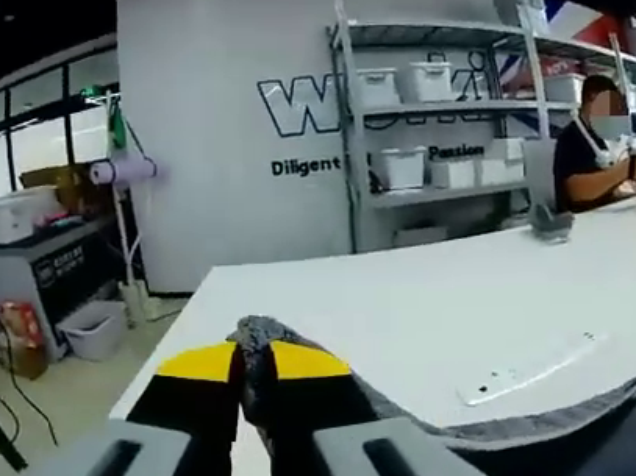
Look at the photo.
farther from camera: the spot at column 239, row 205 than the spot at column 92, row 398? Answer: Yep.
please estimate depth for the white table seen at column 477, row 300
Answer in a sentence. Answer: The depth of the white table seen at column 477, row 300 is 0.57 m.
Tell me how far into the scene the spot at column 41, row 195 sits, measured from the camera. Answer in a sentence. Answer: Relative to the camera, the spot at column 41, row 195 sits at a depth of 1.48 m.
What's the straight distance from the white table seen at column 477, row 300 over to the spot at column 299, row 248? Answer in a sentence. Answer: The Euclidean distance from the white table seen at column 477, row 300 to the spot at column 299, row 248 measures 2.08 m.
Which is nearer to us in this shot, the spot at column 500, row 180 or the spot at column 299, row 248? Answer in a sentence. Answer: Of the spot at column 500, row 180 and the spot at column 299, row 248, the camera is closer to the spot at column 500, row 180.
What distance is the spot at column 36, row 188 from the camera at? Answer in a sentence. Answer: Looking through the camera, the spot at column 36, row 188 is about 1.73 m away.
